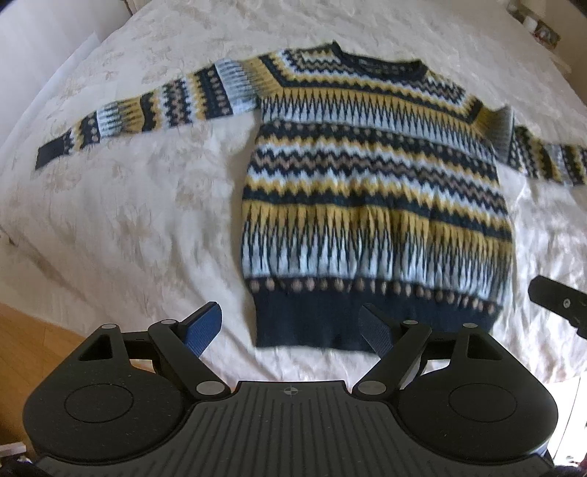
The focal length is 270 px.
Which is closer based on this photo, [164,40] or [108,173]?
[108,173]

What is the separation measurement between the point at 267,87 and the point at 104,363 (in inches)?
16.37

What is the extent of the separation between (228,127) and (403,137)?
0.823 feet

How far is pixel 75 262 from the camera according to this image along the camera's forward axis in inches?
11.64

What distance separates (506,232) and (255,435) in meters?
0.404

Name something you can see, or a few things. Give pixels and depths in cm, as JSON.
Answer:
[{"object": "knitted sweater", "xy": [374, 205], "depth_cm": 30.9}, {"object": "white bedspread", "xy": [128, 219], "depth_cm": 30.4}]

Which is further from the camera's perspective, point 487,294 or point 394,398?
point 487,294

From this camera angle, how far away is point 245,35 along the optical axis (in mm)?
417

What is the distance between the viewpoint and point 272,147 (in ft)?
1.071

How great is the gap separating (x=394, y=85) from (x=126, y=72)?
51.0cm

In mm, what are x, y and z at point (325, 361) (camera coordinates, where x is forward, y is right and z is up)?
(282, 38, -119)

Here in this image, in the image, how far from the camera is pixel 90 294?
0.292 metres

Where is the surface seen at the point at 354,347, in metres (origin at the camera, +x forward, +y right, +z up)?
(0.283, 0.070, -0.104)

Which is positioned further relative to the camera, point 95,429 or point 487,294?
point 487,294

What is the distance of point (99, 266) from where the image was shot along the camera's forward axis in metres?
0.294

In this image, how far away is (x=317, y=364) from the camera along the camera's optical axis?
281mm

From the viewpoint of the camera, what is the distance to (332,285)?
28.8 cm

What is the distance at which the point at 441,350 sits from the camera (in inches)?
3.36
